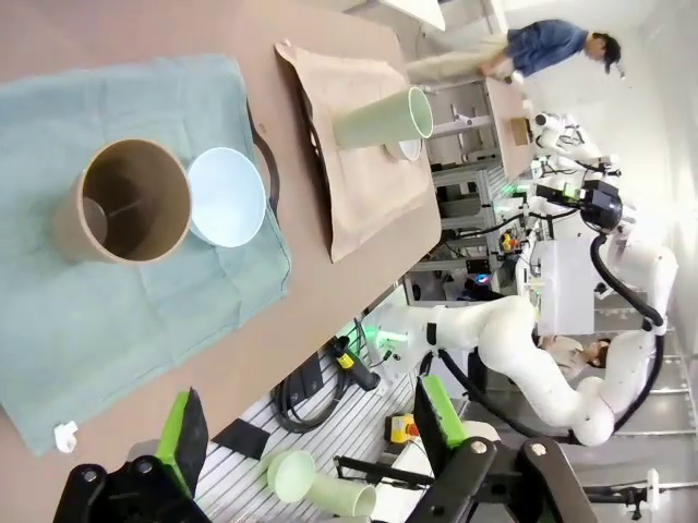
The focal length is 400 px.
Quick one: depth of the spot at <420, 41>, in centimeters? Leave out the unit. 330.0
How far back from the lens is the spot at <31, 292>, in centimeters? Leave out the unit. 29.2
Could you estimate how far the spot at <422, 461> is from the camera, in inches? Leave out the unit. 43.8
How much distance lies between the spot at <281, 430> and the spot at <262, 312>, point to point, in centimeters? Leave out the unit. 34.1
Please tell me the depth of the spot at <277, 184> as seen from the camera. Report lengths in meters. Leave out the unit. 0.526
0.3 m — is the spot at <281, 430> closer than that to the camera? no
